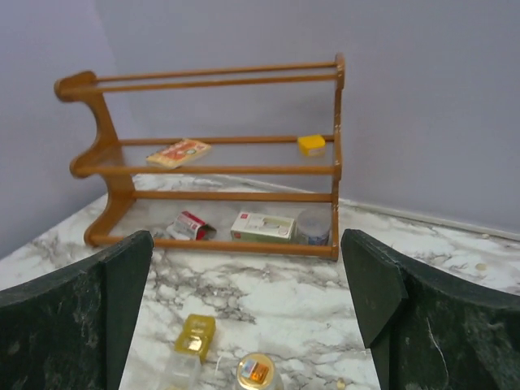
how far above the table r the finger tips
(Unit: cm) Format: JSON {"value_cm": 31.1}
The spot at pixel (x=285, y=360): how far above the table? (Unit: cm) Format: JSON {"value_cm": 0.0}
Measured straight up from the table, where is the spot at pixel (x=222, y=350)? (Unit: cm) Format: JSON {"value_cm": 0.0}
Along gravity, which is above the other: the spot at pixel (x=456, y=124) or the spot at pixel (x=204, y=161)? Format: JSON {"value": "spot at pixel (x=456, y=124)"}
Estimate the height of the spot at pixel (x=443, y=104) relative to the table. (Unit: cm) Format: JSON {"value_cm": 21.8}
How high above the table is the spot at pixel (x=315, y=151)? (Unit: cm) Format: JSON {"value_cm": 16.4}
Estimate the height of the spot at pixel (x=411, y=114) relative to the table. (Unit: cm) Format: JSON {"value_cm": 19.6}
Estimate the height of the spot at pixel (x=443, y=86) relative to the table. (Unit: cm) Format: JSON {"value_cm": 24.8}
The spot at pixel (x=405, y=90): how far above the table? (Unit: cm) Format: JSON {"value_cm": 23.8}
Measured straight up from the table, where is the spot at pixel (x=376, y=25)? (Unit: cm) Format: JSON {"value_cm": 34.0}
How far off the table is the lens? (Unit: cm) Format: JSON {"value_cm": 40.7}
